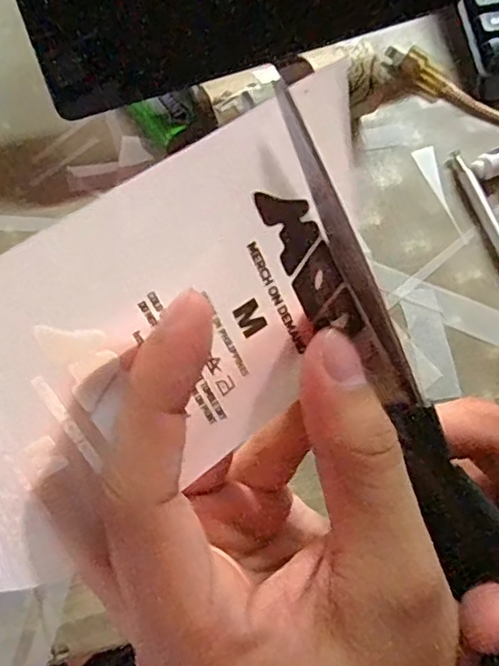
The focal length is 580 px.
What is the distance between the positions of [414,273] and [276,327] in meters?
0.231

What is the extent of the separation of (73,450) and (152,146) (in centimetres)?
26.8

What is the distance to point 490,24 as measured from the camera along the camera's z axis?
371mm

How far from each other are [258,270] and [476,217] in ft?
0.881

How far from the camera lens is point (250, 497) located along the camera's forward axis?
15.5cm

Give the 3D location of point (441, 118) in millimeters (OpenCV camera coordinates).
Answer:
(122, -137, 379)

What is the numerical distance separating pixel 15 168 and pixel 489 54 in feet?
0.986

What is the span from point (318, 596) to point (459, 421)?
7.0 cm

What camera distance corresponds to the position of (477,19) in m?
0.374

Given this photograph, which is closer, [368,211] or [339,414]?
[339,414]

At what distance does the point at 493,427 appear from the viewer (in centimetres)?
16.8

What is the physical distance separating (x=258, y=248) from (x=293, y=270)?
0.011m

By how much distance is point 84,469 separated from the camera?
4.76 inches

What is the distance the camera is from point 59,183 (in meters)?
0.342

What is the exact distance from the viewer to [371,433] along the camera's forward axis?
12.8 centimetres

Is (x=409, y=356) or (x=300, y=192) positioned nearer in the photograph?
(x=300, y=192)

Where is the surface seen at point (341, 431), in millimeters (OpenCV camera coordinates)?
(20, 21, 127)

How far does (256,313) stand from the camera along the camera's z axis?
132mm

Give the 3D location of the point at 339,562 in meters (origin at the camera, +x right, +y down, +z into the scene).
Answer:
(0.020, 0.050, 0.129)

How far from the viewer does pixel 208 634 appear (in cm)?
11.1

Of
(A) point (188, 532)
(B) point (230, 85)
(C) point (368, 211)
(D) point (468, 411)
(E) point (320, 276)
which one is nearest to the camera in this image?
(A) point (188, 532)

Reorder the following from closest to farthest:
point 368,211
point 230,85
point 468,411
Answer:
1. point 468,411
2. point 230,85
3. point 368,211
